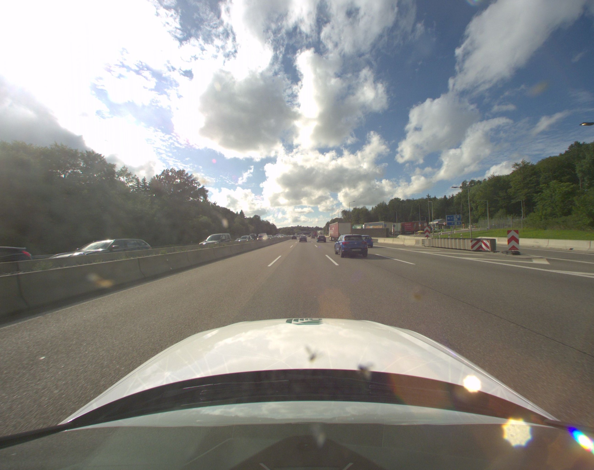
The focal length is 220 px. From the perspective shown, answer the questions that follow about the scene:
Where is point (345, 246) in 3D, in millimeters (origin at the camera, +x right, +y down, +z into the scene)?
(2648, 729, 13262)

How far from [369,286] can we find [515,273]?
235 inches

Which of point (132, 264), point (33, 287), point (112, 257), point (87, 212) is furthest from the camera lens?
point (87, 212)

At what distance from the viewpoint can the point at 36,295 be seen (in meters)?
5.16

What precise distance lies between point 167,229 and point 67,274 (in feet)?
222

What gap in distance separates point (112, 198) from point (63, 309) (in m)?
57.3

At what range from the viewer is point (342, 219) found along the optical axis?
4142 centimetres

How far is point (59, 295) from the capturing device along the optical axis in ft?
18.2

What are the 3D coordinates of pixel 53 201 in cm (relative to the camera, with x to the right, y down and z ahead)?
(-3775, -479, 3388)

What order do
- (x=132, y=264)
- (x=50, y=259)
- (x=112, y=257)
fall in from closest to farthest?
(x=50, y=259), (x=132, y=264), (x=112, y=257)

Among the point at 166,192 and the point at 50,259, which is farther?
the point at 166,192

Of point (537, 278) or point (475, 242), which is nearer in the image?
point (537, 278)

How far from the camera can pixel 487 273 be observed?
7.95 m

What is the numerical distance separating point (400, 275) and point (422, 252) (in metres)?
11.3

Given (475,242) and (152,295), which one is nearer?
(152,295)

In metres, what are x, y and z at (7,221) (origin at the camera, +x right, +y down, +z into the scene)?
(-39.77, -1.62, 30.10)

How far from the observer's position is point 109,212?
47.1 m

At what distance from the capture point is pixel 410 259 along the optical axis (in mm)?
12811

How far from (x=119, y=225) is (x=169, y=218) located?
17.9m

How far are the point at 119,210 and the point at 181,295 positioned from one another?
55635 mm

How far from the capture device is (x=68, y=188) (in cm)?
4123

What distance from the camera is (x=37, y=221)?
3324cm

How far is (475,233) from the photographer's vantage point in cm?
4205
